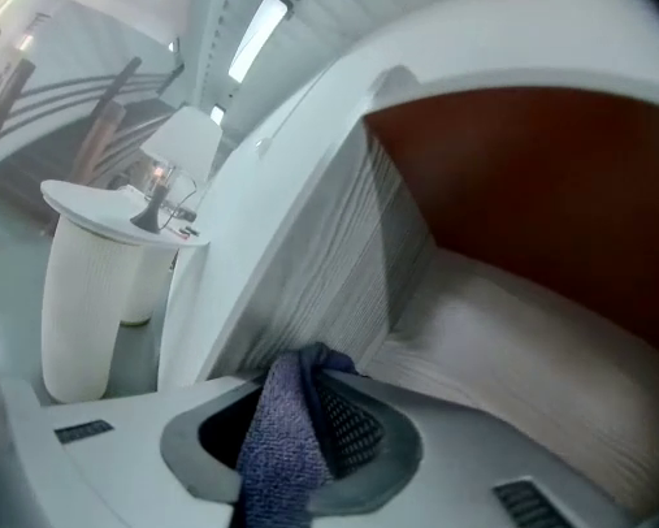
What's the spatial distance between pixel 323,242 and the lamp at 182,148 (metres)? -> It's about 0.613m.
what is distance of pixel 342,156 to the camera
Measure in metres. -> Around 0.085m.
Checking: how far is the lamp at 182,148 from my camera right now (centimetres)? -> About 42.4cm.
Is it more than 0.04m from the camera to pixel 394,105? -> yes
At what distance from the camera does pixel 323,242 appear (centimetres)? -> Roughly 9.3cm from the viewpoint.
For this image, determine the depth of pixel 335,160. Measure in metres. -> About 0.083m.
